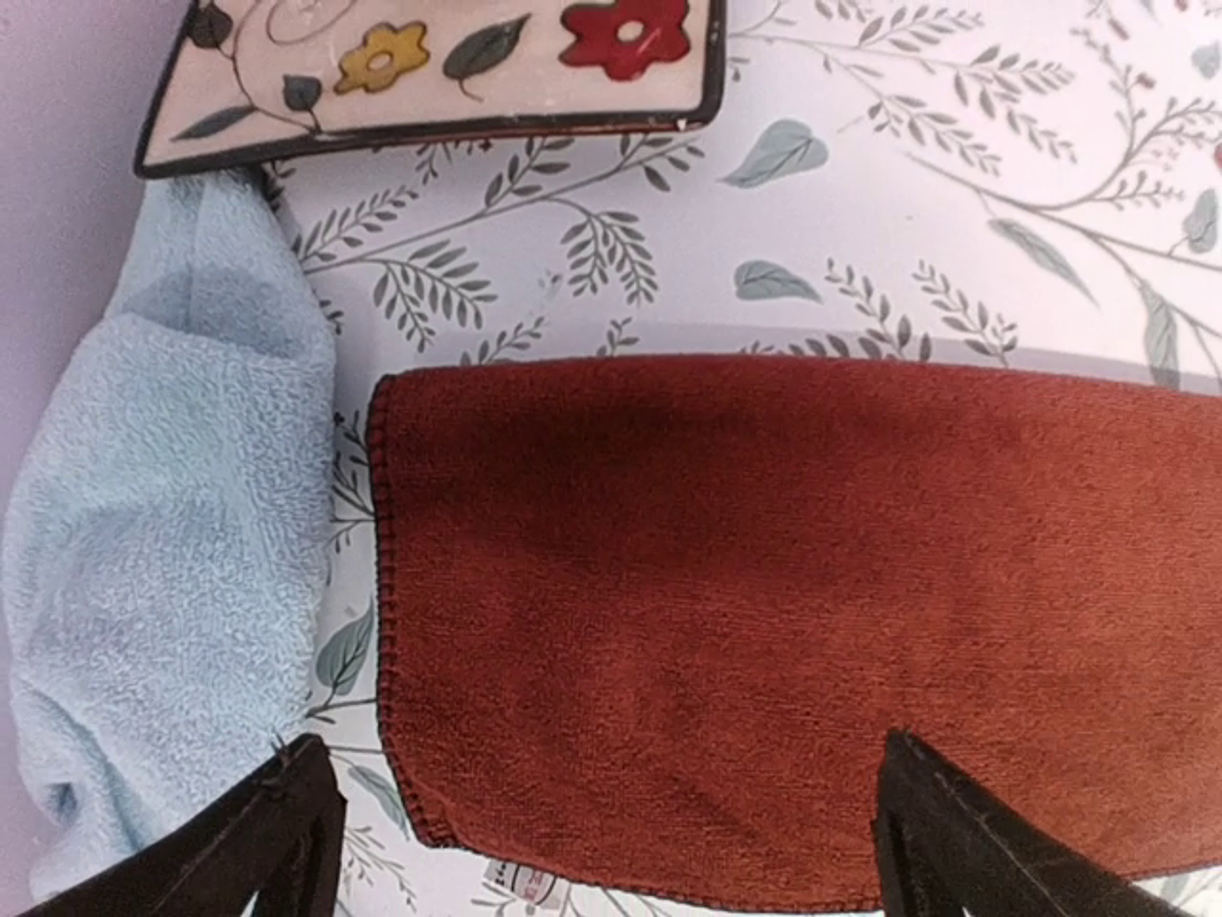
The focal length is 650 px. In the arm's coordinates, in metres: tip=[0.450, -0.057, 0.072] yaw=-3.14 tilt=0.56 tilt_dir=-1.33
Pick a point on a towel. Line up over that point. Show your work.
Towel: at (676, 581)
Where the gripper would land: (645, 682)
Gap right in the picture ≈ 0.008 m
Gap up in the picture ≈ 0.026 m
Picture right, in the arm's axes = (cos(yaw), sin(yaw)) = (cos(-3.14), sin(-3.14)) = (-1.000, -0.002)
Picture up, in the arm's axes = (-sin(yaw), cos(yaw)) = (0.002, -1.000)
Move = gap right × picture right + gap up × picture up = 0.008 × (-1.000, -0.002) + 0.026 × (0.002, -1.000) = (-0.008, -0.026) m
New position = tip + move = (0.450, -0.057) + (-0.008, -0.026) = (0.442, -0.083) m
Distance to move = √((-0.008)² + (-0.026)²) = 0.027 m
Lined up to begin with (within 0.02 m)? 0.027 ≥ 0.02, so no
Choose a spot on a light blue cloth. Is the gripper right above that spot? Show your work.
Light blue cloth: at (167, 520)
Where the gripper would land: (645, 682)
Gap right in the picture ≈ -0.136 m
Gap up in the picture ≈ 0.038 m
Picture right, in the arm's axes = (cos(yaw), sin(yaw)) = (cos(-3.14), sin(-3.14)) = (-1.000, -0.002)
Picture up, in the arm's axes = (-sin(yaw), cos(yaw)) = (0.002, -1.000)
Move = gap right × picture right + gap up × picture up = -0.136 × (-1.000, -0.002) + 0.038 × (0.002, -1.000) = (0.136, -0.038) m
New position = tip + move = (0.450, -0.057) + (0.136, -0.038) = (0.586, -0.095) m
Distance to move = √(0.136² + (-0.038)²) = 0.141 m
Lined up (within 0.02 m)? 0.141 ≥ 0.02, so no
